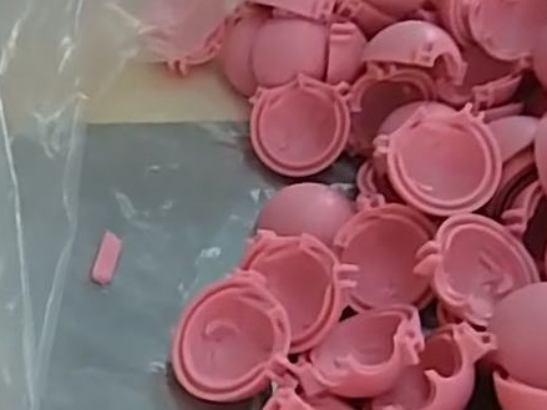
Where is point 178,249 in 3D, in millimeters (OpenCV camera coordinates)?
(-26, 12, 235)

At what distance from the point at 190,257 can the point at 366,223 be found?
4.9 cm

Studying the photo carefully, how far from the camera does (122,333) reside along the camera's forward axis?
0.214 m

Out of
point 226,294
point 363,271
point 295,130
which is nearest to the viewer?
point 226,294

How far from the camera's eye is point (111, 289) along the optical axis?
0.222m

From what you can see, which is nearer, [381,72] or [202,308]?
[202,308]

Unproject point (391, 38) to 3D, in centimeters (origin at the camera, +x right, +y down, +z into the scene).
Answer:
(3.5, -4.9, 25.3)

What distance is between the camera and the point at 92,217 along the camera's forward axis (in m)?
0.234

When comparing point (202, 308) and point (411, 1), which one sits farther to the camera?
point (411, 1)

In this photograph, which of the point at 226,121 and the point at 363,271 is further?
the point at 226,121

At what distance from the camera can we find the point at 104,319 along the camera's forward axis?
216 mm

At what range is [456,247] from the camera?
0.217 meters

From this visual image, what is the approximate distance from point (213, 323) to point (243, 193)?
0.180 ft

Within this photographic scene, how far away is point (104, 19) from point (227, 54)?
0.145ft

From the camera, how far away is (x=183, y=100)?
275 mm

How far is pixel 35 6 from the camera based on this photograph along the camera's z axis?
24.4 centimetres

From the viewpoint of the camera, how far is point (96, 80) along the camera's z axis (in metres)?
0.253

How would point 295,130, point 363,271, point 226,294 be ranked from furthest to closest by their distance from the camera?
point 295,130, point 363,271, point 226,294

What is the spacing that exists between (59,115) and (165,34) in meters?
0.058

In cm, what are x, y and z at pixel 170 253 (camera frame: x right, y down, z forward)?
(-2.9, 1.3, 23.4)

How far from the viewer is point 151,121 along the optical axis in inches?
10.53

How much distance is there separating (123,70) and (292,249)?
0.084 m

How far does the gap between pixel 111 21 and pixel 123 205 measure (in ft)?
0.193
